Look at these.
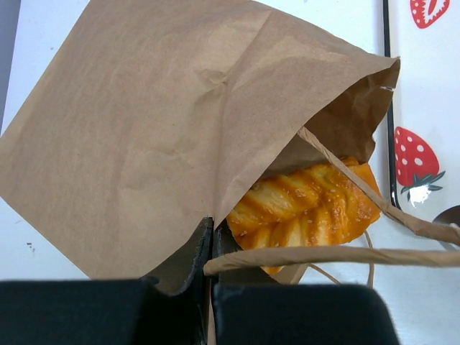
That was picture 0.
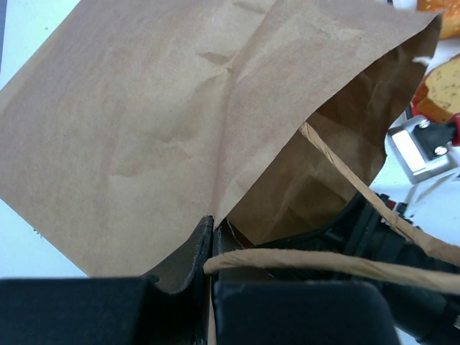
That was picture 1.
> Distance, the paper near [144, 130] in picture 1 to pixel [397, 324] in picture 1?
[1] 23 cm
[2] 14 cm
1
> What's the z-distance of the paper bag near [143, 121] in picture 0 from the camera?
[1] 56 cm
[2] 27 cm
2
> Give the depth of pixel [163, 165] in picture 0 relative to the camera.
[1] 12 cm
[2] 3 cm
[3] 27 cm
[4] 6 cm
3
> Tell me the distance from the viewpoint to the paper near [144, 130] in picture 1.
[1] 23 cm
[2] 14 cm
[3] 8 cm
1
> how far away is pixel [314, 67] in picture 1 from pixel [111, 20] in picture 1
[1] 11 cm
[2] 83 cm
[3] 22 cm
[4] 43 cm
3
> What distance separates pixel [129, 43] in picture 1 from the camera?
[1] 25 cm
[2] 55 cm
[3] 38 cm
1
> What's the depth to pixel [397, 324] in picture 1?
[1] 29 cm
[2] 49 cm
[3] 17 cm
3
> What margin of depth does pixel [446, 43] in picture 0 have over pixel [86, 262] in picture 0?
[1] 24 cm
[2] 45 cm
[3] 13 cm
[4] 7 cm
4
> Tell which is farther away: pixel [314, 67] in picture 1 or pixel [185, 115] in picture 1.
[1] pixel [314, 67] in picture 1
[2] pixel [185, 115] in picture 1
2
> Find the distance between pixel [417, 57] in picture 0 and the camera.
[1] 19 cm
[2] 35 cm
2
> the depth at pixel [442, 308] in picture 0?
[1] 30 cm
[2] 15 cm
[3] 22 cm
1
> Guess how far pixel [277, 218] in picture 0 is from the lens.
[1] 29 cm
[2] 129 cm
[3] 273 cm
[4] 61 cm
1
